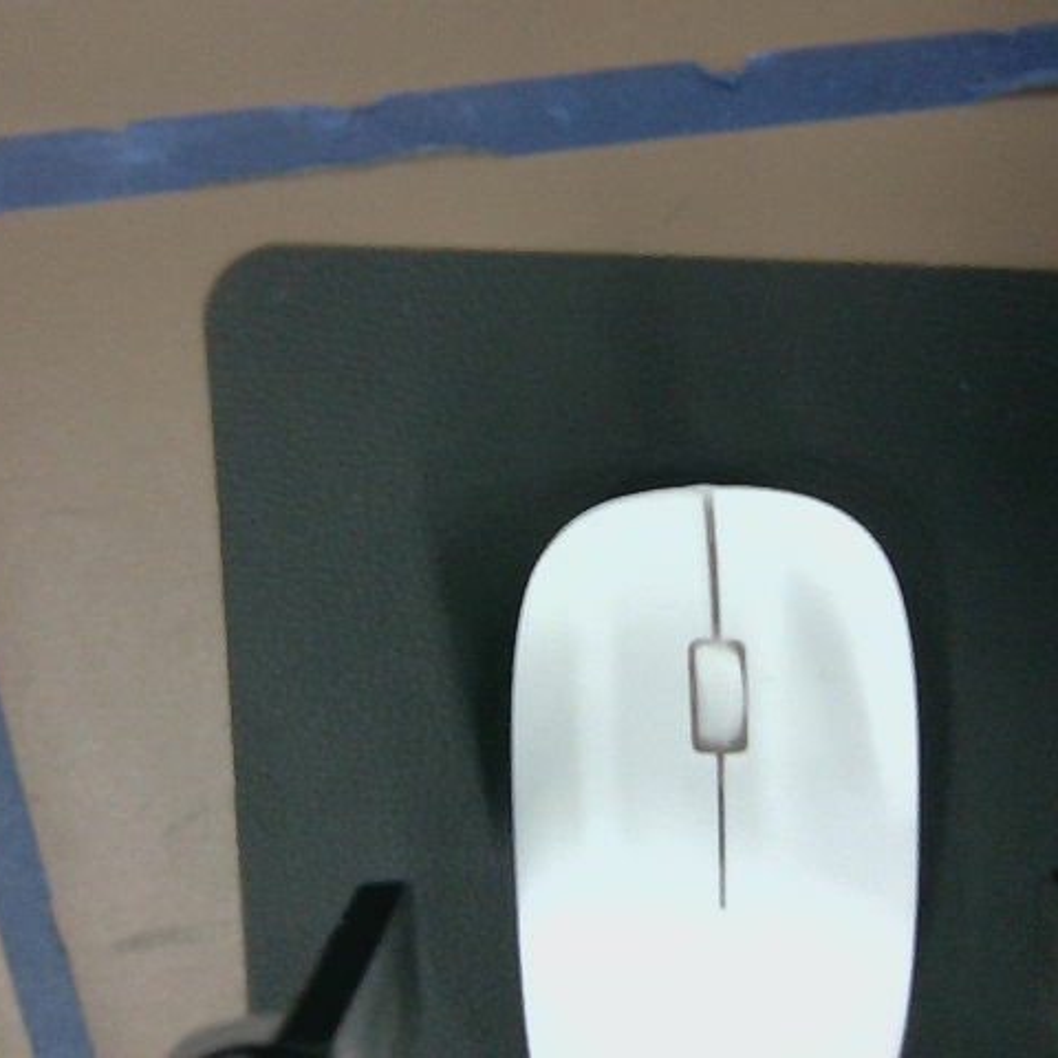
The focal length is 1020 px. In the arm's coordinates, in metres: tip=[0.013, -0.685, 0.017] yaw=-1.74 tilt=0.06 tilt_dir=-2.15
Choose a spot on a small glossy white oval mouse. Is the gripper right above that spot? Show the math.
Small glossy white oval mouse: pixel (713, 748)
Going straight down, the gripper lands at: (720, 900)
Error right in the image ≈ -0.002 m
Error up in the image ≈ 0.027 m
Image right, in the arm's axes = (cos(yaw), sin(yaw)) = (cos(-1.74), sin(-1.74)) = (-0.168, -0.986)
Image up, in the arm's axes = (-sin(yaw), cos(yaw)) = (0.986, -0.168)
Move = error right · image right + error up · image up = -0.002 · (-0.168, -0.986) + 0.027 · (0.986, -0.168) = (0.027, -0.003) m
Goal = tip + move = (0.013, -0.685) + (0.027, -0.003) = (0.040, -0.688) m
Length of the move = √(0.027² + (-0.003)²) = 0.027 m
Lined up (within 0.02 m)? 0.027 ≥ 0.02, so no
